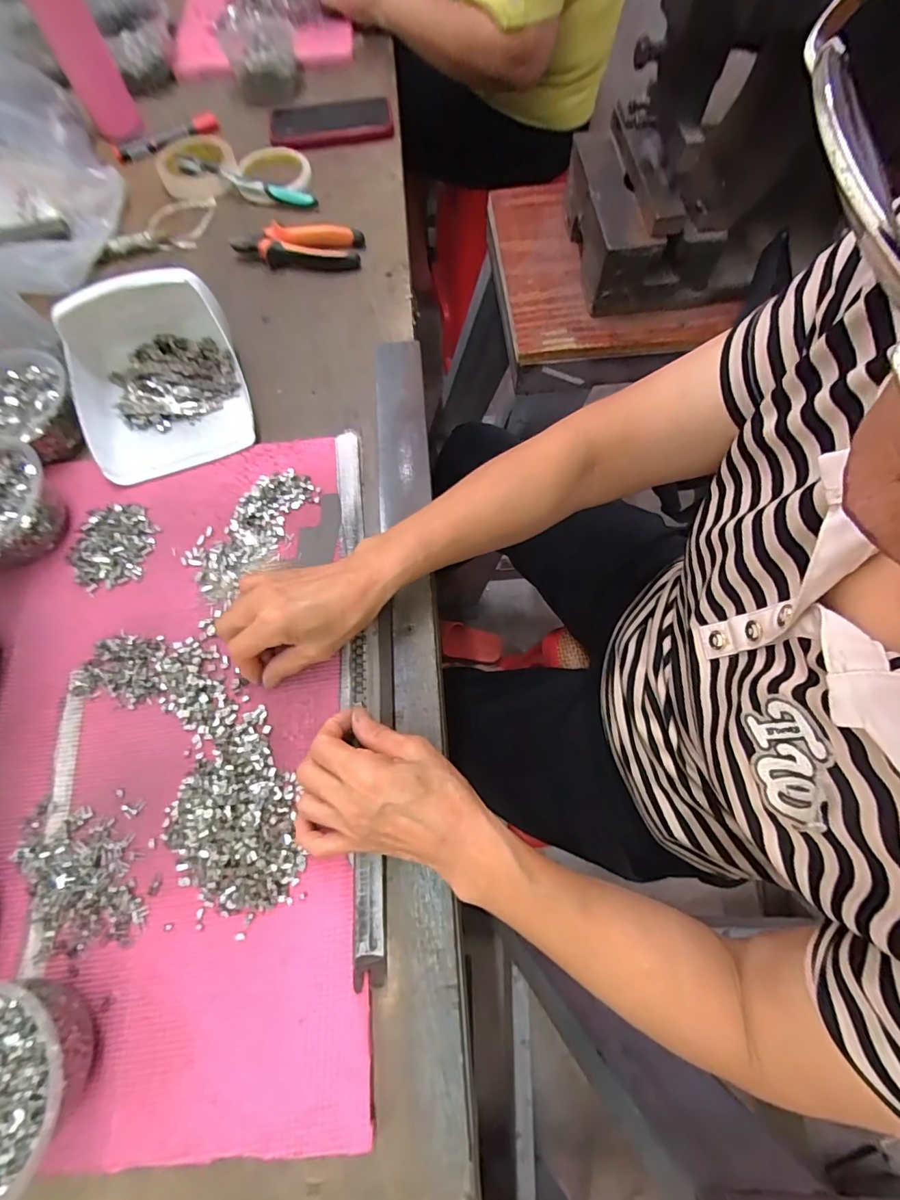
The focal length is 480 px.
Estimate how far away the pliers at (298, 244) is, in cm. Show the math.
Opposite edges: (231, 247), (365, 247)
True size parallel to the image plane: about 15.6 cm
Size in the image = 365 - 231 = 134 px
Depth = focal length * true size / size in the image = 480 * 15.6 / 134 = 55.9 cm
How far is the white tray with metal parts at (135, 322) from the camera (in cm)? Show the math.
Opposite edges: (125, 273), (186, 471)
True size parallel to the image plane: about 19.5 cm
Size in the image = sqrt((186 - 125)^2 + (471 - 273)^2) = 207 px
Depth = focal length * true size / size in the image = 480 * 19.5 / 207 = 45.2 cm
